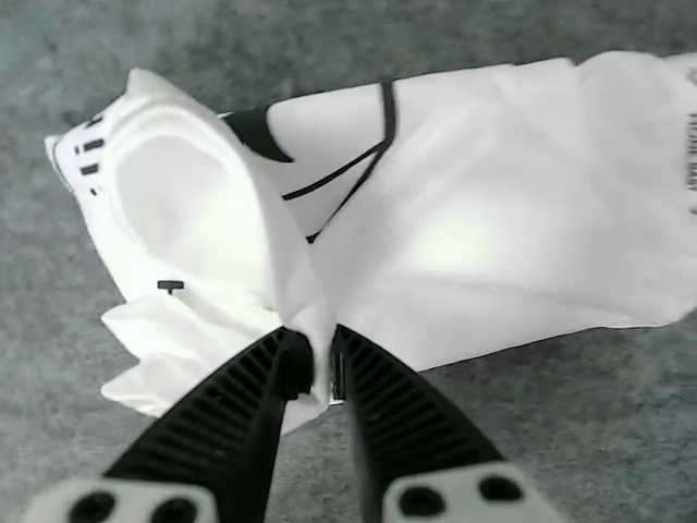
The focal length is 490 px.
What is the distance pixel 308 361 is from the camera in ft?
0.40

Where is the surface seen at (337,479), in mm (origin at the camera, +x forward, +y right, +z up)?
(249, 1, -112)

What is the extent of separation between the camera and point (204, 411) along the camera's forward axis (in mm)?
94

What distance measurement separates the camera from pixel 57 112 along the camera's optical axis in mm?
169

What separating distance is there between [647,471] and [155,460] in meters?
0.26

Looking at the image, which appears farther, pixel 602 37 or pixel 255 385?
pixel 602 37

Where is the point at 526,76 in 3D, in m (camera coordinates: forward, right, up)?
(0.164, 0.063, 0.059)

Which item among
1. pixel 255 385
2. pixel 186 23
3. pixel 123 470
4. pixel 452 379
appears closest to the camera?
pixel 123 470

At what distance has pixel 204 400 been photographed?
0.316 ft

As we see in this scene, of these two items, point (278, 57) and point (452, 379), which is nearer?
point (278, 57)

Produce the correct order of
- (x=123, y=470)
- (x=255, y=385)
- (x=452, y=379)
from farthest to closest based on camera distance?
1. (x=452, y=379)
2. (x=255, y=385)
3. (x=123, y=470)

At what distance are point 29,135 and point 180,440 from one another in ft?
0.45

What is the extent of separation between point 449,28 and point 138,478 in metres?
0.15

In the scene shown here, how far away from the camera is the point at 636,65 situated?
0.536 ft

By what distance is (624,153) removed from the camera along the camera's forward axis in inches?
6.68

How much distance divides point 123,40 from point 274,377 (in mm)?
123

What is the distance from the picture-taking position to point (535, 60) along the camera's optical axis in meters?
0.16

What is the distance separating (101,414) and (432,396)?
0.619 feet

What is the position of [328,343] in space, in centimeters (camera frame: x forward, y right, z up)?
(12.6, -0.2, -2.2)

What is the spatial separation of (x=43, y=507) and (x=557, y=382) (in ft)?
0.69

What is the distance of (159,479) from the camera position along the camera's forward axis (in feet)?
0.26

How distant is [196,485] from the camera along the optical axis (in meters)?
0.08

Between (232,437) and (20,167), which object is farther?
(20,167)
